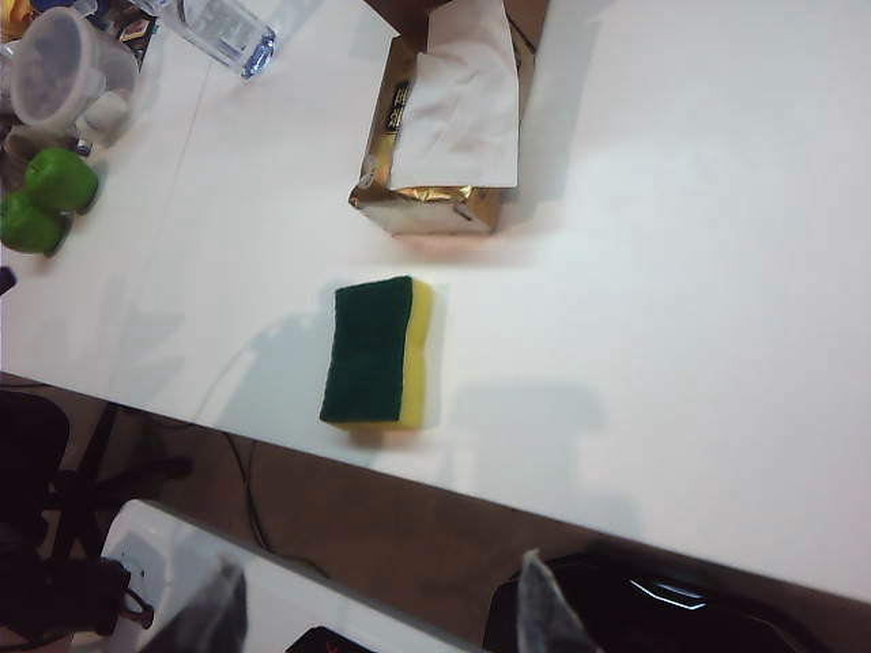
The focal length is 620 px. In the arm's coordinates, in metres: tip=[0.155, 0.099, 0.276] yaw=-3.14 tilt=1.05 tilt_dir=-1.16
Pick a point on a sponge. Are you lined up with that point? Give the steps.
Sponge: at (373, 391)
Where the gripper would land if it went straight down: (738, 576)
Offset right in the picture ≈ -0.206 m
Offset up in the picture ≈ 0.108 m
Picture right, in the arm's axes = (cos(yaw), sin(yaw)) = (cos(-3.14), sin(-3.14)) = (-1.000, -0.002)
Picture up, in the arm's axes = (-sin(yaw), cos(yaw)) = (0.002, -1.000)
Move = offset right × picture right + offset up × picture up = -0.206 × (-1.000, -0.002) + 0.108 × (0.002, -1.000) = (0.206, -0.108) m
Target = tip + move = (0.155, 0.099) + (0.206, -0.108) = (0.361, -0.009) m
Length of the move = √(0.206² + (-0.108)²) = 0.233 m
Lined up (within 0.02 m)? 0.233 ≥ 0.02, so no
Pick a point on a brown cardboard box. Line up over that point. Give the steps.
Brown cardboard box: at (425, 210)
Where the gripper would land if it went straight down: (738, 576)
Offset right in the picture ≈ -0.156 m
Offset up in the picture ≈ 0.224 m
Picture right, in the arm's axes = (cos(yaw), sin(yaw)) = (cos(-3.14), sin(-3.14)) = (-1.000, -0.002)
Picture up, in the arm's axes = (-sin(yaw), cos(yaw)) = (0.002, -1.000)
Move = offset right × picture right + offset up × picture up = -0.156 × (-1.000, -0.002) + 0.224 × (0.002, -1.000) = (0.156, -0.224) m
Target = tip + move = (0.155, 0.099) + (0.156, -0.224) = (0.311, -0.125) m
Length of the move = √(0.156² + (-0.224)²) = 0.273 m
Lined up to begin with (within 0.02 m)? 0.273 ≥ 0.02, so no
